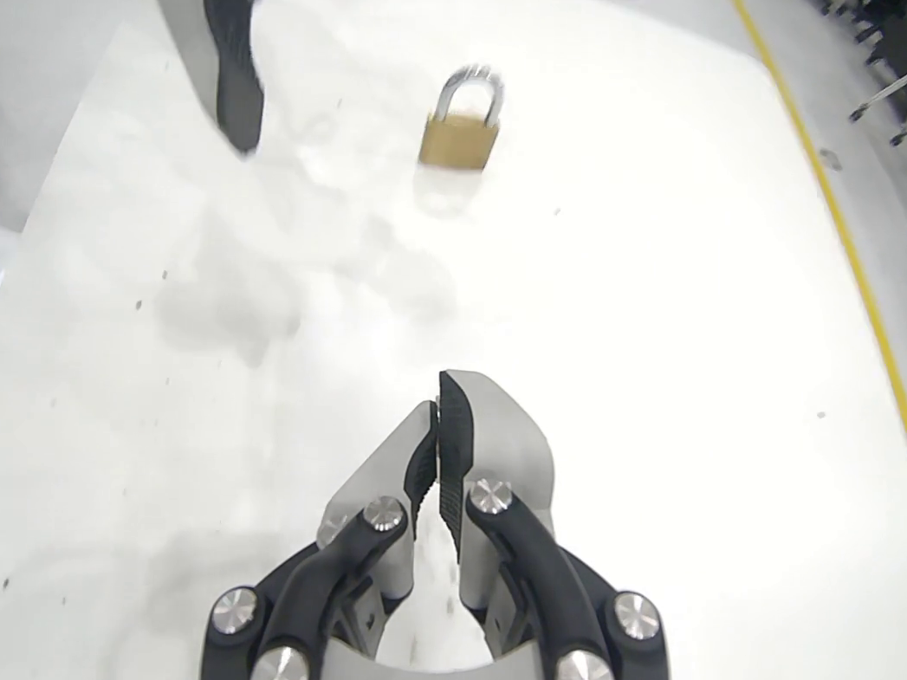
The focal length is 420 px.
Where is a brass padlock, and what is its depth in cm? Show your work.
Location: (455, 141)
Edges: (435, 110), (498, 125)
Size in the image = sqrt((498 - 435)^2 + (125 - 110)^2) = 65 px
Physical size: about 4.0 cm
Depth = focal length * physical size / size in the image = 420 * 4.0 / 65 = 25.8 cm
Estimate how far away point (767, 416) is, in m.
0.270
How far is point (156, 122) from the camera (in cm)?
23.5
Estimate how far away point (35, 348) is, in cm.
18.3
